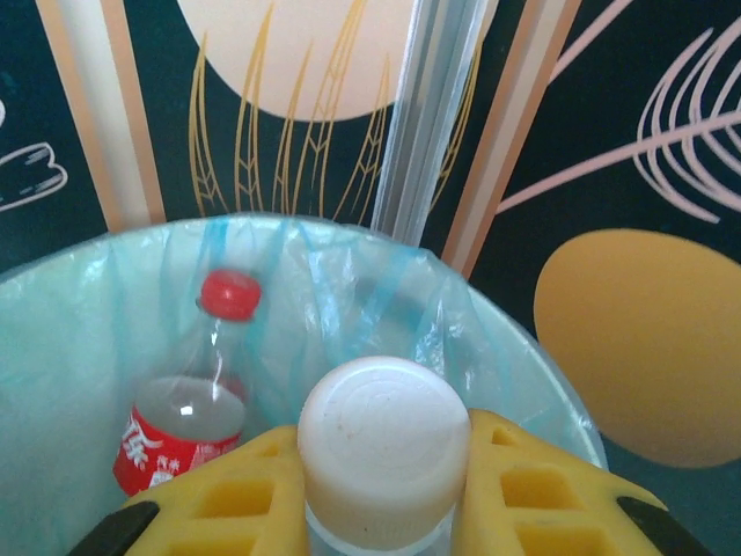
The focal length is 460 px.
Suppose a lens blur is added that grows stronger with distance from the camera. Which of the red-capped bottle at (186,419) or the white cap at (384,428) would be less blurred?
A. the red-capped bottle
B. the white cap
B.
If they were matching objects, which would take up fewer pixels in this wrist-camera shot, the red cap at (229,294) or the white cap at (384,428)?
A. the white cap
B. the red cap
B.
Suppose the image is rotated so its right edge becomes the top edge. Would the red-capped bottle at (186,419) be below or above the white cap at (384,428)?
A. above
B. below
B.
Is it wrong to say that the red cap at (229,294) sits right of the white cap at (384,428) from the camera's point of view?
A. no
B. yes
B.
